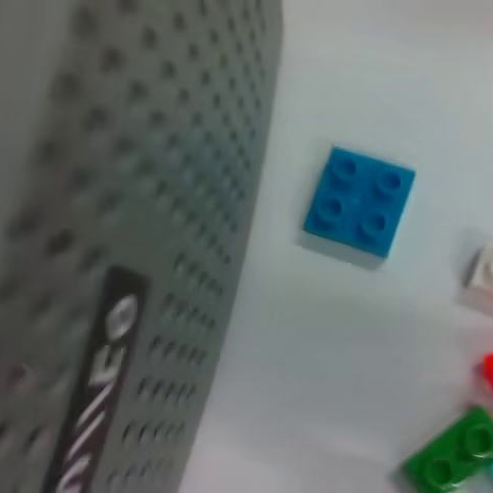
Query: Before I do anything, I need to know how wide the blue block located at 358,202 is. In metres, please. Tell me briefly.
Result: To grasp the blue block located at 358,202, the gripper must open about 0.030 metres.
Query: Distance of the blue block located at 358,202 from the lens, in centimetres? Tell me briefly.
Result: The camera is separated from the blue block located at 358,202 by 21.6 centimetres.
